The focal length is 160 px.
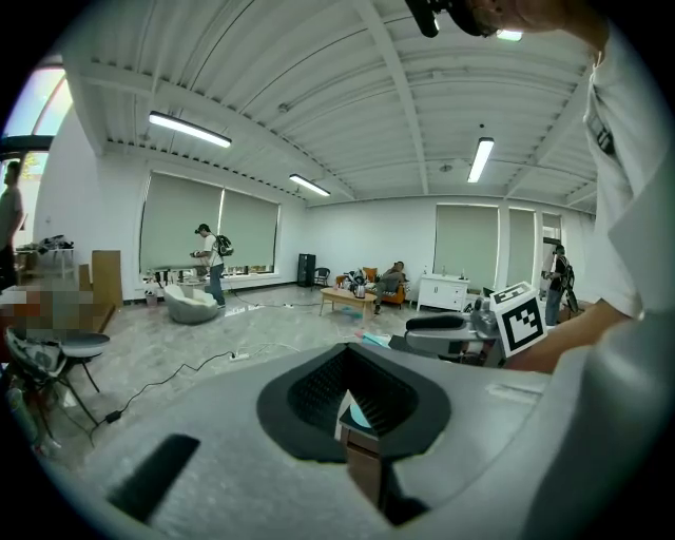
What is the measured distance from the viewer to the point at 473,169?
1.847m

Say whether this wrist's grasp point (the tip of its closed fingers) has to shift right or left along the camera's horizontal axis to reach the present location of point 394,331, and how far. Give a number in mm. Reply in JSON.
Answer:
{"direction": "right", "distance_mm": 815}

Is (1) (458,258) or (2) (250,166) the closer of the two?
(2) (250,166)

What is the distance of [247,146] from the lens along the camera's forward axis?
2218 mm

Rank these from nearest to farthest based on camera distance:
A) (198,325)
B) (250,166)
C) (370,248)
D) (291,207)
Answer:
(198,325), (250,166), (370,248), (291,207)

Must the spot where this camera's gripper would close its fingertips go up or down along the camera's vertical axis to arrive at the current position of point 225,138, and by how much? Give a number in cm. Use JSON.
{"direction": "up", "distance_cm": 184.6}

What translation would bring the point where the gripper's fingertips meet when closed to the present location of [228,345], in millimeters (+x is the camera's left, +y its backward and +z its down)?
(1383, -1443, 884)

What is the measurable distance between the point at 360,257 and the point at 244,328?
3.413 metres

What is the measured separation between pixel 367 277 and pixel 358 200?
2329 millimetres

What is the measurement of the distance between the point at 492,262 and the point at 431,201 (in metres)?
2.130

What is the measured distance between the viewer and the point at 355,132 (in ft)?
6.439

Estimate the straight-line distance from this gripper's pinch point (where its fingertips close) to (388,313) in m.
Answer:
3.291

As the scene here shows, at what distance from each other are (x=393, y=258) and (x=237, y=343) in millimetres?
3822

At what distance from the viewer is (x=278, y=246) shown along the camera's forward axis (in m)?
4.798

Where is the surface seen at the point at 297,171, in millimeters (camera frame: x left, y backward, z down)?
(1051, -3301, -2230)

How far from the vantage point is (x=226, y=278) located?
11.271ft

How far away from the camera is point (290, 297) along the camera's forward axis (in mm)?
3708

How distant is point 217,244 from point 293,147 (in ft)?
7.199

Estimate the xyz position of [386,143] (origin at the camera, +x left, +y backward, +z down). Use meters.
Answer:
(-0.702, -2.168, -2.011)

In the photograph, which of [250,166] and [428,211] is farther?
[428,211]

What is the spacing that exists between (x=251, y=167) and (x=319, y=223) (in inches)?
106.13

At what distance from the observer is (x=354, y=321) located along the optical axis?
2.700 metres

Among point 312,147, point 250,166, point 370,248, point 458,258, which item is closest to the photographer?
point 312,147

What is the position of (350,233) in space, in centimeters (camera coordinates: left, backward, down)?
(-22.2, -470.6, -101.2)

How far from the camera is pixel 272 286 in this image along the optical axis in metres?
4.691

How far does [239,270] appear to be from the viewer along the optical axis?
3.948 meters

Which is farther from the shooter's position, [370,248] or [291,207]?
[291,207]
